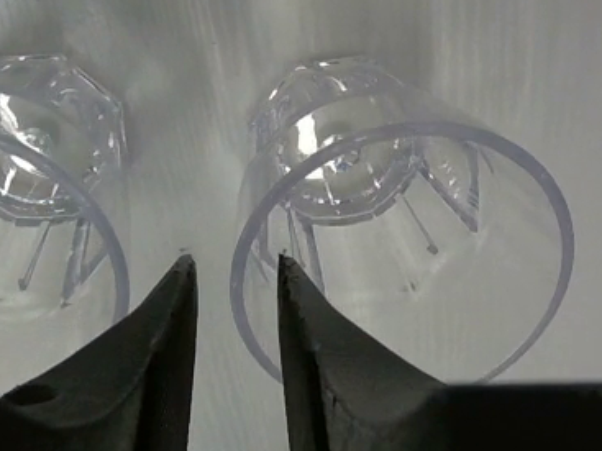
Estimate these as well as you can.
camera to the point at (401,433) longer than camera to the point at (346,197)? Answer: no
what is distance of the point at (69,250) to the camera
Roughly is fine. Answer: 0.24 m
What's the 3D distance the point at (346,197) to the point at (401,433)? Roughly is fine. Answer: 0.20 m
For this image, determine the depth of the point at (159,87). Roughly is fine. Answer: 0.21 m
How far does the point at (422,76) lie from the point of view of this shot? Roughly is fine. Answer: 0.23 m
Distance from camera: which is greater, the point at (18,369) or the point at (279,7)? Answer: the point at (18,369)
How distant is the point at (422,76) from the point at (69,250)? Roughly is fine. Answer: 0.15 m
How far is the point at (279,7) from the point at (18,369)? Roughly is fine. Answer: 0.18 m
